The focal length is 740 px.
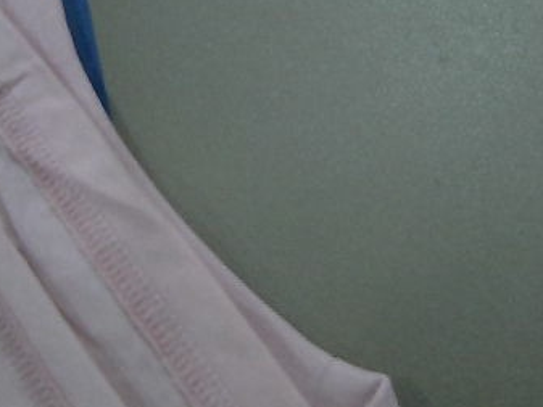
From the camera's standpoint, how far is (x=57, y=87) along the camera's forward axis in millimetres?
196

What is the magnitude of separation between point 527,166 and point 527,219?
1.3cm

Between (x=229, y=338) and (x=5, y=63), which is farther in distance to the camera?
(x=5, y=63)

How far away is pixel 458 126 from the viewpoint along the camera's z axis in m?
0.18

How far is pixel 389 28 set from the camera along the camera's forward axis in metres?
0.19

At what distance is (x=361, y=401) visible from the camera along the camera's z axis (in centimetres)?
16.6

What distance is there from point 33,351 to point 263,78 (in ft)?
0.28

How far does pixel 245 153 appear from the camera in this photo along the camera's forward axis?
0.19 m

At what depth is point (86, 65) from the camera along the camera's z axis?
7.87 inches

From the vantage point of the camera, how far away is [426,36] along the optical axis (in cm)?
18.8

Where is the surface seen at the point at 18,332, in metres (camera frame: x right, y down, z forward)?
(-0.059, 0.030, 0.179)

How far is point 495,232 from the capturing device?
0.571 ft

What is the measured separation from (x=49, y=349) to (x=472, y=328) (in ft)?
0.32

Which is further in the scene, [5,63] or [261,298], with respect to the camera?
[5,63]

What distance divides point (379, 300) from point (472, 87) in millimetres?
58

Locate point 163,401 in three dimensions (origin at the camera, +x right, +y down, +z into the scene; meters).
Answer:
(-0.024, 0.044, 0.172)

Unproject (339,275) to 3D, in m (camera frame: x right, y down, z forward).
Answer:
(0.016, 0.017, 0.176)

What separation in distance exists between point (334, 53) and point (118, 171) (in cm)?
6.2

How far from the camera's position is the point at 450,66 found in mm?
185

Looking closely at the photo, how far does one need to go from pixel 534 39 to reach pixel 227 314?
0.10m
